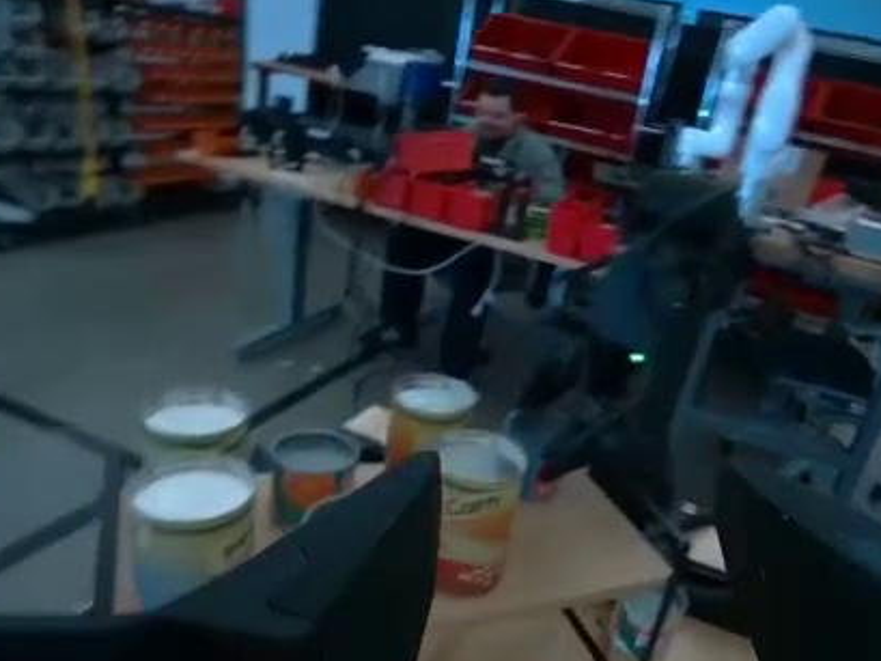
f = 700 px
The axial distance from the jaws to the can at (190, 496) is 25.0 cm.
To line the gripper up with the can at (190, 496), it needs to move 20.3 cm left.
